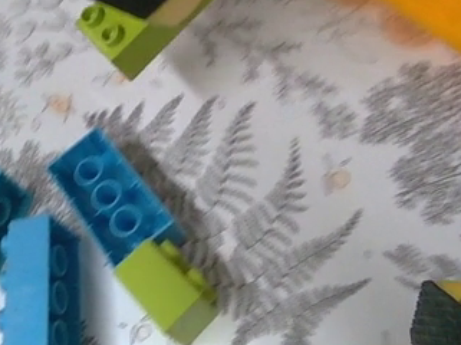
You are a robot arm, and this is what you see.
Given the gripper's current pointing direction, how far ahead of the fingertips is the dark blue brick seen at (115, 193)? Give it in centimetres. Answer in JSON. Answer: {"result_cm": 14.1}
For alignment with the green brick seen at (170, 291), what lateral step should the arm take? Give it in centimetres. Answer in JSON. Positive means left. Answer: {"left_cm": -0.3}
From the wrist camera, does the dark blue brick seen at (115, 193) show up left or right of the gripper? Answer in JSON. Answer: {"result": "left"}
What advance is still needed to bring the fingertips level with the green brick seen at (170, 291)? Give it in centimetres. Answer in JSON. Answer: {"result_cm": 8.7}
